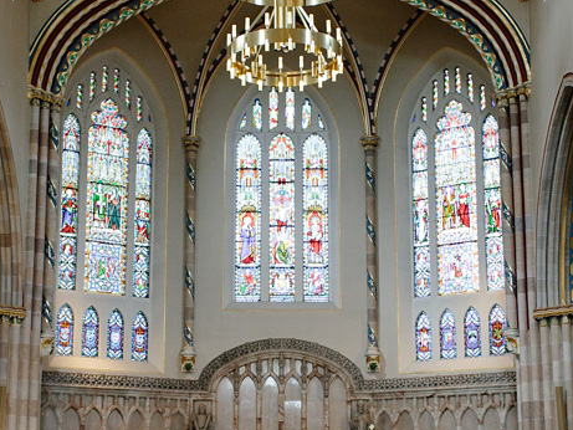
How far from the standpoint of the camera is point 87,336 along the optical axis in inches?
1049

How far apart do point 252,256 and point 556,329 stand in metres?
8.80

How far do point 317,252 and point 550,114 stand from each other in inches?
328

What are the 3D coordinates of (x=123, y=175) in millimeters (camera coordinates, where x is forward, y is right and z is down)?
(28355, -4111, -979)

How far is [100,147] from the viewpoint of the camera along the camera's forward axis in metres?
28.1

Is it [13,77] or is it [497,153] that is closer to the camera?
[13,77]

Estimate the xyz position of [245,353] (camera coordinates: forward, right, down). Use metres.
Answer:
(27.13, -1.00, 3.39)

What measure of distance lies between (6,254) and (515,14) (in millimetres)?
11953

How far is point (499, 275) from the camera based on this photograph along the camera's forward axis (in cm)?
2669

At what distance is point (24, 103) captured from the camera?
927 inches

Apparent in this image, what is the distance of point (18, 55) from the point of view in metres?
23.0

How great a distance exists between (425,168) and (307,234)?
3459 mm

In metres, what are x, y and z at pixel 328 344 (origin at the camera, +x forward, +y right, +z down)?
(27.57, 1.05, 3.23)

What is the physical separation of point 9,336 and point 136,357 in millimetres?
5135

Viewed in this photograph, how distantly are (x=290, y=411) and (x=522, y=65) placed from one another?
9.77 metres

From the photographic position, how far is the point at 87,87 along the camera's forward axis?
28256 millimetres

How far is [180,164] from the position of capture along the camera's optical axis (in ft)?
94.9

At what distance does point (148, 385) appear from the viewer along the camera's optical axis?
86.4ft

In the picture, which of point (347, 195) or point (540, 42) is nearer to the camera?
point (540, 42)

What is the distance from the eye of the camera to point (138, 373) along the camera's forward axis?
2682cm

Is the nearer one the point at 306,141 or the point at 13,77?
the point at 13,77
